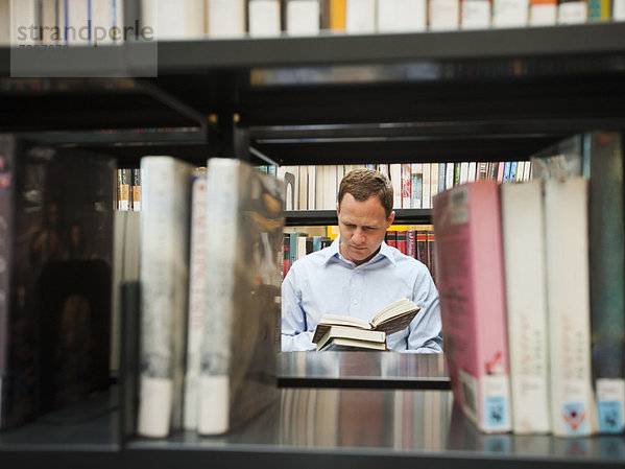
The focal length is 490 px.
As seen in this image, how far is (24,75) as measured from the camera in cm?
54

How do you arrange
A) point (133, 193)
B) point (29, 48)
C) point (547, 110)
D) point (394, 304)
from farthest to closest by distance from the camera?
1. point (133, 193)
2. point (394, 304)
3. point (547, 110)
4. point (29, 48)

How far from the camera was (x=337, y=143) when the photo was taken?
33.7 inches

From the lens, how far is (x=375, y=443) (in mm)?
527

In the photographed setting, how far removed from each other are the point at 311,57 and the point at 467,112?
328 mm

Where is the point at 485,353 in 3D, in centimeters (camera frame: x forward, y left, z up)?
(55, -19, -13)

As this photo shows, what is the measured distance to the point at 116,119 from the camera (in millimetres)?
751

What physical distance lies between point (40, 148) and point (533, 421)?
0.65m

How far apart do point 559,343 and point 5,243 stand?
0.62m

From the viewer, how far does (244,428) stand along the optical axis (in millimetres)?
566

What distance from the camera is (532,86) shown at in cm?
67

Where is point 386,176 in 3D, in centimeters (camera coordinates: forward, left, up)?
(248, -37, 29)

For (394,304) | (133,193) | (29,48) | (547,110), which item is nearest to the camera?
(29,48)

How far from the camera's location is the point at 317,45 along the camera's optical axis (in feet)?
1.69

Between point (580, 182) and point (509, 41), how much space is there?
18 cm

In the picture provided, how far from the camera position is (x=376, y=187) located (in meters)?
2.25

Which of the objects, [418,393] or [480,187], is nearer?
[480,187]

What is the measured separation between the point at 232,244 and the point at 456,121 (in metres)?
0.42

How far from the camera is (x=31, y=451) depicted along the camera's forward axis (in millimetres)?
518

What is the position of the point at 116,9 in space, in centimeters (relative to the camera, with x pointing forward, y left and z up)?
(79, 31, 36)

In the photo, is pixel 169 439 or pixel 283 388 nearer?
pixel 169 439

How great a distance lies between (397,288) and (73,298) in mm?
1947

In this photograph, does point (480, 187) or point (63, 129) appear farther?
point (63, 129)
